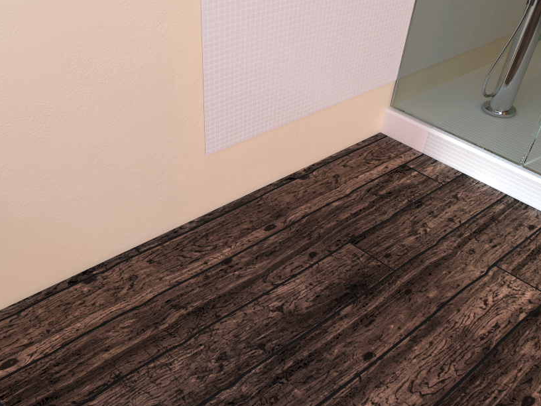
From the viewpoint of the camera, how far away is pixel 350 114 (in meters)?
2.54

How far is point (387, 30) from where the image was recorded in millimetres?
2401

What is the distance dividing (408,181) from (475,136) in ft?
1.09

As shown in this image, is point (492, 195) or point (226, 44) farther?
point (492, 195)

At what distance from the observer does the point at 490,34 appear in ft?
7.34

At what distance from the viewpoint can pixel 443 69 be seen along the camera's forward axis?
8.02ft

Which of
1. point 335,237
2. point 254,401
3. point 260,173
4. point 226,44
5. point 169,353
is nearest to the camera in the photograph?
point 254,401

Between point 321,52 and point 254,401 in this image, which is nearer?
point 254,401

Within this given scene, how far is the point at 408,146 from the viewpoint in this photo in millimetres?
2706

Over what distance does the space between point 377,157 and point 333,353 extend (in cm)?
115

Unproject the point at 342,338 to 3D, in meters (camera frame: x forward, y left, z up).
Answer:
(1.76, -0.22, -0.41)

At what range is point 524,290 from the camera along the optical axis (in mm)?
1968

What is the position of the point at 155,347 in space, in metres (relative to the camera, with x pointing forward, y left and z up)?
(1.70, 0.34, -0.42)

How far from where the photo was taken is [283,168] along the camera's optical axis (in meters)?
2.41

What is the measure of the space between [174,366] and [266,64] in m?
1.03

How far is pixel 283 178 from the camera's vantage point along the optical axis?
8.01 feet

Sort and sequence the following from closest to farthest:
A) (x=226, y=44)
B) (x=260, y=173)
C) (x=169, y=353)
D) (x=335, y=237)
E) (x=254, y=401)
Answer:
(x=254, y=401)
(x=169, y=353)
(x=226, y=44)
(x=335, y=237)
(x=260, y=173)

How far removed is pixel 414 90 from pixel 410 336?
1233 mm

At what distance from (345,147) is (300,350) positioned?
1.19 metres

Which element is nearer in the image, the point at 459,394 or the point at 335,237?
the point at 459,394

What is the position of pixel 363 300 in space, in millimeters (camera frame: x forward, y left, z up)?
(1892, -304, -318)

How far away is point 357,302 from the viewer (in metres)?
1.89

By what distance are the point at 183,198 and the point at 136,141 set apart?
0.35 metres
